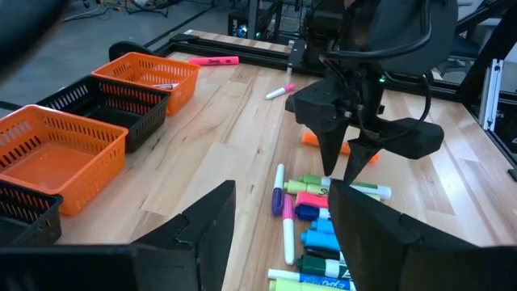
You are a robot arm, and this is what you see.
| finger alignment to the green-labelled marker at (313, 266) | Right by 4cm, down by 14cm. |
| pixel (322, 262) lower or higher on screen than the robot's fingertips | Lower. |
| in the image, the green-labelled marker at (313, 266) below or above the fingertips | Below. |
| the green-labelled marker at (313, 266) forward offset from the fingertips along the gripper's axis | 11cm. |
